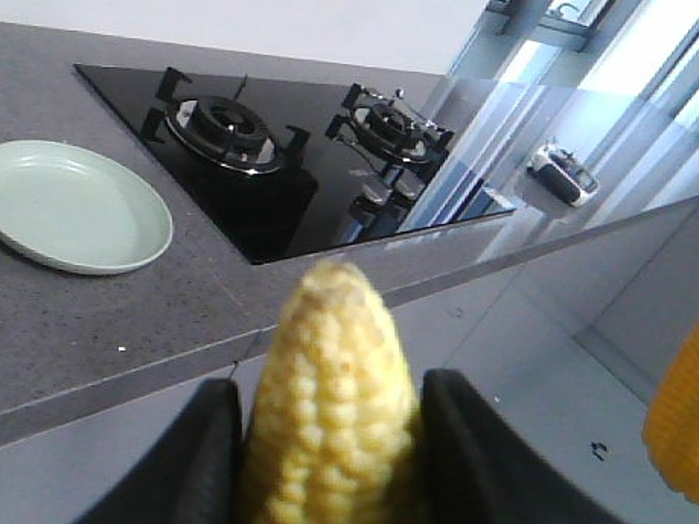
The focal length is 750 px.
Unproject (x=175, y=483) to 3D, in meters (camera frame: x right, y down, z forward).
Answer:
(-0.021, 0.026, 0.089)

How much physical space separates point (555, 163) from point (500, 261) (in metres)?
0.517

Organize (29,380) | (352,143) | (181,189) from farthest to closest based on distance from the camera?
(352,143), (181,189), (29,380)

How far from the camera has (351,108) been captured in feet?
4.561

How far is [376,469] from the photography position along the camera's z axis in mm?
93

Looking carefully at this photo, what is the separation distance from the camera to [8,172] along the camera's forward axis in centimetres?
74.3

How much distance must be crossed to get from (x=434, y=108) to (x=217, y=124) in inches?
34.34

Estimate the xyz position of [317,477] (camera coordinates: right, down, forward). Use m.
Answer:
(-0.004, 0.024, 0.086)

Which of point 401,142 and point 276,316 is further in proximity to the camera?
point 401,142

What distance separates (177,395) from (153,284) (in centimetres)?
11.3

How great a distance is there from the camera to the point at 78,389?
2.003 feet

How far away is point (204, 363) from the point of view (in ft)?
2.430

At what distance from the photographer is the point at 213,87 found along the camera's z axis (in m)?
1.192

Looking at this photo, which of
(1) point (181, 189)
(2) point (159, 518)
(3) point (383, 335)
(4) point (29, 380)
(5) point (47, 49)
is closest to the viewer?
(2) point (159, 518)

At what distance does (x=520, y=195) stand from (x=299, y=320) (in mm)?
1501

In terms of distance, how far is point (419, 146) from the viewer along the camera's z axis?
1.431 metres

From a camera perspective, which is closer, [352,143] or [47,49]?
[47,49]

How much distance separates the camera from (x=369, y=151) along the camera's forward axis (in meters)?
1.312

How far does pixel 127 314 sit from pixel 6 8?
0.537 metres

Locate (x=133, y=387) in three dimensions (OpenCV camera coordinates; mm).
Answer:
(-193, 112, 672)

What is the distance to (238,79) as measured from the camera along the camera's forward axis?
1277mm

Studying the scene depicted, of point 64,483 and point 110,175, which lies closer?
point 64,483

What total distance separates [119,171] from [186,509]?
0.793 meters
